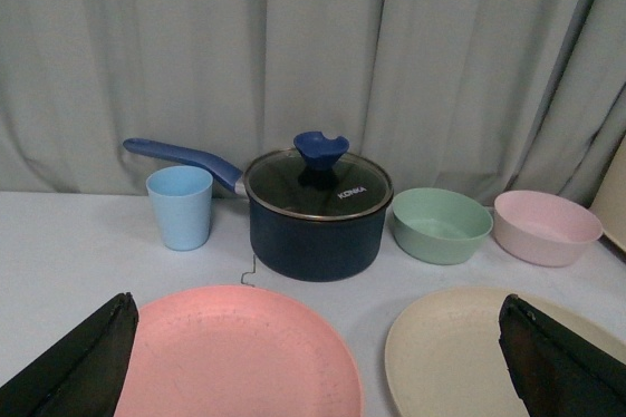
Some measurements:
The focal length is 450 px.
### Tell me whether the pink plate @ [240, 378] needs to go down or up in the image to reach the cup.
up

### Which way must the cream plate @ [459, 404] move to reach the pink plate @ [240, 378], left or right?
left

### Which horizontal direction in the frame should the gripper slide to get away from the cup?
right

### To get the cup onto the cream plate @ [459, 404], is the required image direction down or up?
down

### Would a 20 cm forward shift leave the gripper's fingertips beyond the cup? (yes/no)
no

